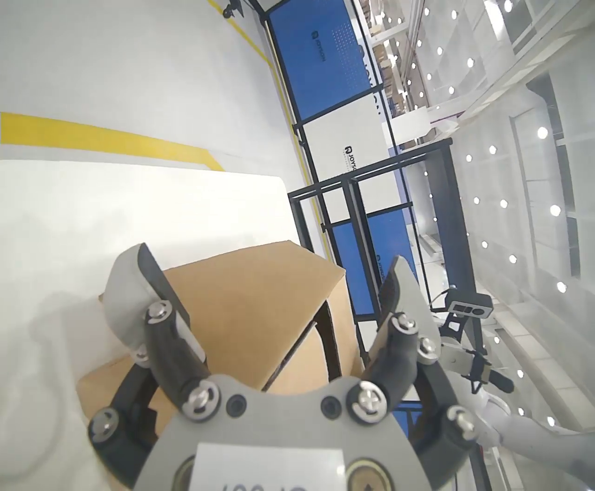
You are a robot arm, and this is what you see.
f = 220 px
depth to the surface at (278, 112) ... 2.554m
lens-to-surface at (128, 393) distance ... 0.076m
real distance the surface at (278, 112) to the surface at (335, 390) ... 2.979m
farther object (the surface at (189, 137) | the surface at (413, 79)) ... the surface at (413, 79)
